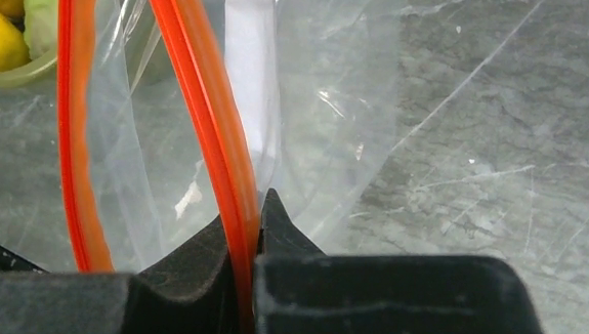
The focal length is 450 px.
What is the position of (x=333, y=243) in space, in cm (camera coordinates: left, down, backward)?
(-3.2, 6.4, -38.3)

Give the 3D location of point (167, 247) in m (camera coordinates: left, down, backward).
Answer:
(0.117, 0.073, -0.406)

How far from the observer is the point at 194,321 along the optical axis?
45 mm

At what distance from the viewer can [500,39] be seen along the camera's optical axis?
0.360 m

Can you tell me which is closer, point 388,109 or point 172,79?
point 388,109

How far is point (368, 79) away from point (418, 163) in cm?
8.1

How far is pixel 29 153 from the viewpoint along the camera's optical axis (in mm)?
427

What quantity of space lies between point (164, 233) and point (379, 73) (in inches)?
9.40

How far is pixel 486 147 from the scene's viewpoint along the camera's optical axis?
36.4cm

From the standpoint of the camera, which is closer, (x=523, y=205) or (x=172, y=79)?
(x=523, y=205)

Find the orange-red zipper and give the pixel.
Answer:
(191, 61)

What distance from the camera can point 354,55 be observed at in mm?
378

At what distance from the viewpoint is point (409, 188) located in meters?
0.373

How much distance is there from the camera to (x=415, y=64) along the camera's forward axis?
0.370 meters

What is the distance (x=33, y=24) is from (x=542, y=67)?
38.9 cm

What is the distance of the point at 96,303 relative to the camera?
0.103 ft

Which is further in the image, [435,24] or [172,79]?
[172,79]
